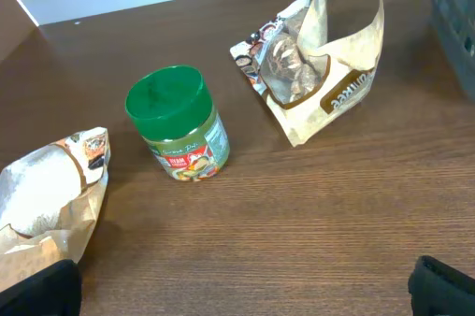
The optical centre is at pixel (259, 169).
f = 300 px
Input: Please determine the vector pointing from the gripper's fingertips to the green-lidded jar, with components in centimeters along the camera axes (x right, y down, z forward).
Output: (-6.6, -8.1, 13.3)
